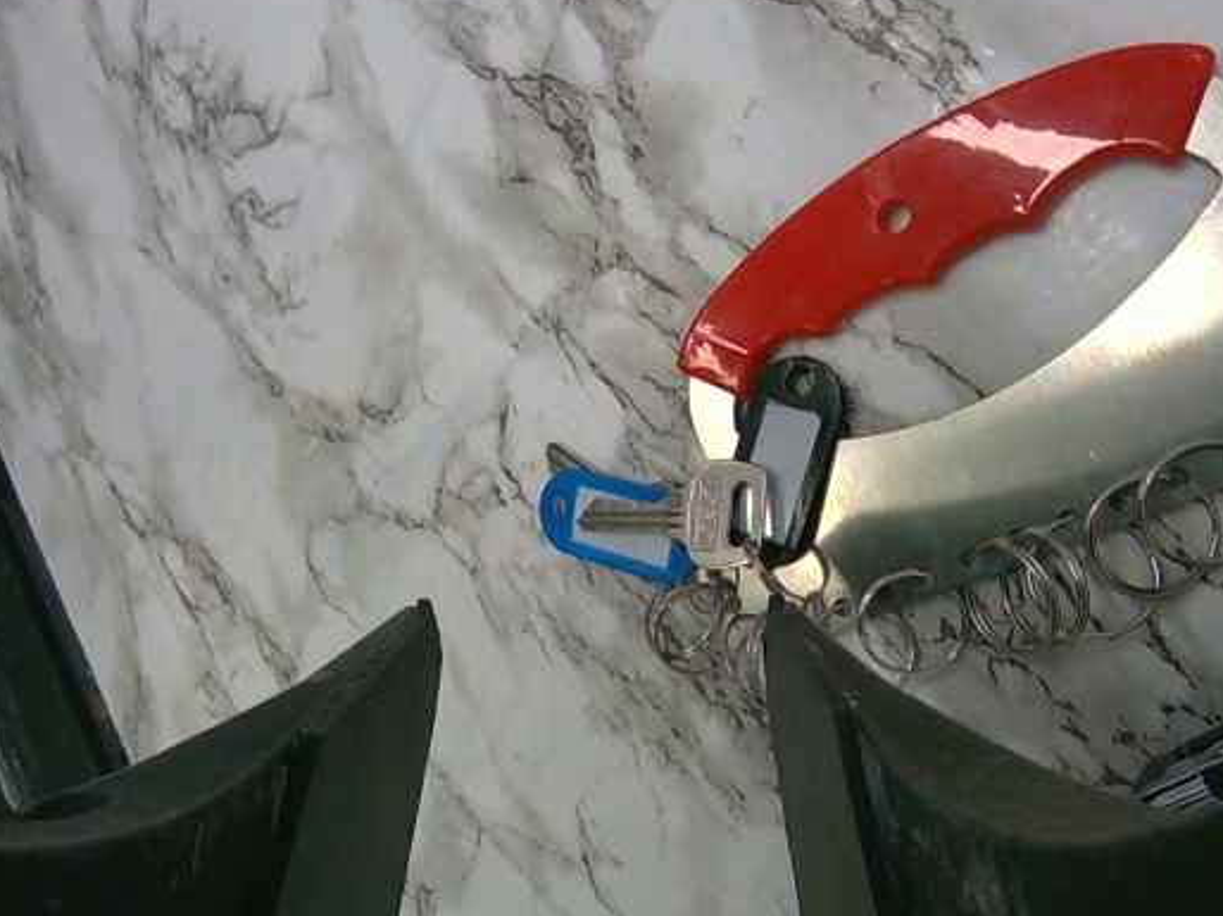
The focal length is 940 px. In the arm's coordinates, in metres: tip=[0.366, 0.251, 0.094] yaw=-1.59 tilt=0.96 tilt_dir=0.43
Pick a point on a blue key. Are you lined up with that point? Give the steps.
Blue key: at (650, 557)
Going straight down, the gripper lands at: (782, 579)
Error right in the image ≈ -0.034 m
Error up in the image ≈ 0.003 m
Image right, in the arm's axes = (cos(yaw), sin(yaw)) = (cos(-1.59), sin(-1.59)) = (-0.019, -1.000)
Image up, in the arm's axes = (-sin(yaw), cos(yaw)) = (1.000, -0.019)
Move = error right × image right + error up × image up = -0.034 × (-0.019, -1.000) + 0.003 × (1.000, -0.019) = (0.004, 0.034) m
Goal = tip + move = (0.366, 0.251) + (0.004, 0.034) = (0.370, 0.285) m
Distance to move = √(0.004² + 0.034²) = 0.034 m
Lined up (within 0.02 m)? 0.034 ≥ 0.02, so no
